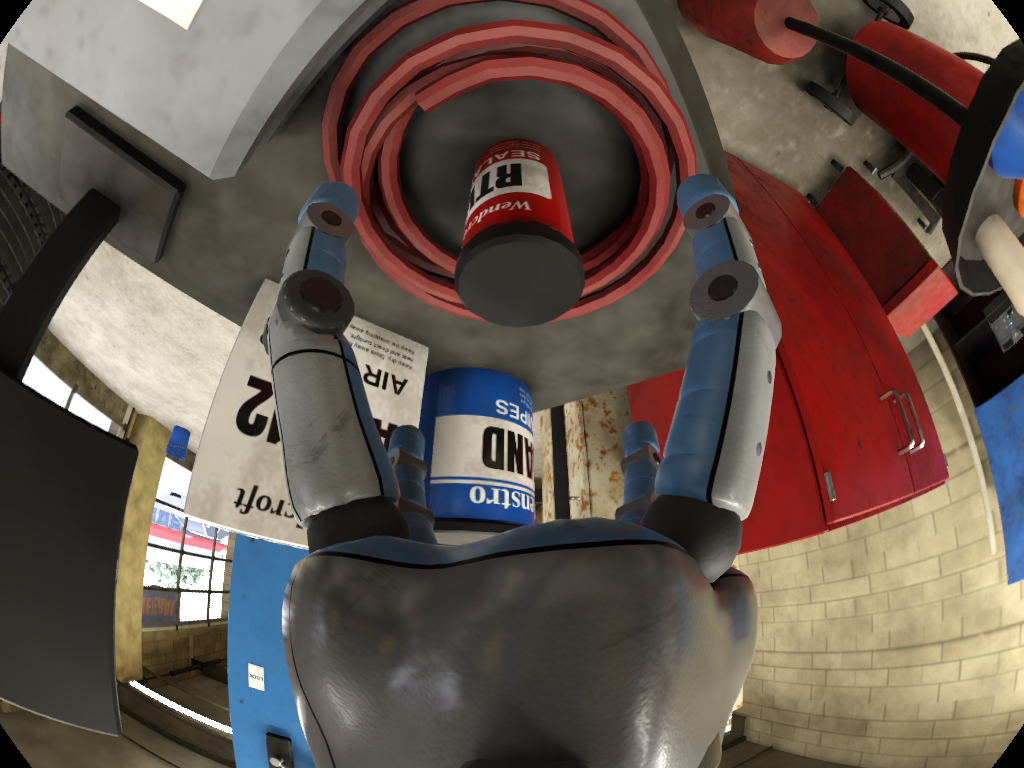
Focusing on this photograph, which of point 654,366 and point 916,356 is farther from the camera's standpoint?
point 916,356

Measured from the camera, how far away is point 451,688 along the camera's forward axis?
2.5 centimetres

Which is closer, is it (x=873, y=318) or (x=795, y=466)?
(x=795, y=466)

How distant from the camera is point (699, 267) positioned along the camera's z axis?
0.067 m

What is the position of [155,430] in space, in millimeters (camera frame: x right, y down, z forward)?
(-4715, 615, 3256)

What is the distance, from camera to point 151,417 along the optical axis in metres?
3.175

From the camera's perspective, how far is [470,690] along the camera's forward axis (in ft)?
0.081

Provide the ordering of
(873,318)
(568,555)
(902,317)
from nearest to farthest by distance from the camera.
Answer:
(568,555)
(873,318)
(902,317)

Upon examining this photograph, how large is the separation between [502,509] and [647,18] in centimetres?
36.8

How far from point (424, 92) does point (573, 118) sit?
0.279ft

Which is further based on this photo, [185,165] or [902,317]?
[902,317]

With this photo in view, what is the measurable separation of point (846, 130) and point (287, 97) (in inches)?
68.02

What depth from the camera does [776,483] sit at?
449 millimetres

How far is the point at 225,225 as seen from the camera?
205 millimetres

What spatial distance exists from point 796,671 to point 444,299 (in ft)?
16.581

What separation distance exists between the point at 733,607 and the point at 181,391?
4092mm

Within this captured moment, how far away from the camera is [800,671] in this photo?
7.541 ft

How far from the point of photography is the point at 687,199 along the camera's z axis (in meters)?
0.080

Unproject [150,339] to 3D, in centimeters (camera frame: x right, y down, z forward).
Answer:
(-274.8, -33.8, 184.5)

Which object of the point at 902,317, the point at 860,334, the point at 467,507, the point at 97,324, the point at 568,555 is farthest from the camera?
the point at 97,324

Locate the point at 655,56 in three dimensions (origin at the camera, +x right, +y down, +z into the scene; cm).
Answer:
(7.3, -16.6, 12.5)

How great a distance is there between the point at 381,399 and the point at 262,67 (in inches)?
10.06

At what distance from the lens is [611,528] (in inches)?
1.37
